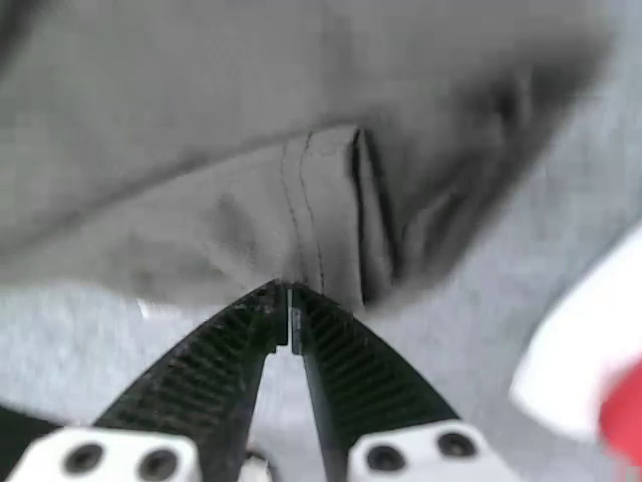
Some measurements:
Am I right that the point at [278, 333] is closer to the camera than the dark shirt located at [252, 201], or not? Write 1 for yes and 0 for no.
1

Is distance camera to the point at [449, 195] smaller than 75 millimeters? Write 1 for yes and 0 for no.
0

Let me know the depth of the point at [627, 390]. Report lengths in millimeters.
The depth is 143 millimeters.

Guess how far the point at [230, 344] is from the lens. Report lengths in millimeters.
The depth is 106 millimeters.

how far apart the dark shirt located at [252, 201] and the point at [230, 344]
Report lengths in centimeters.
~5.5 centimeters

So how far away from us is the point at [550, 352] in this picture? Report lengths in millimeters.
Its depth is about 162 millimeters.

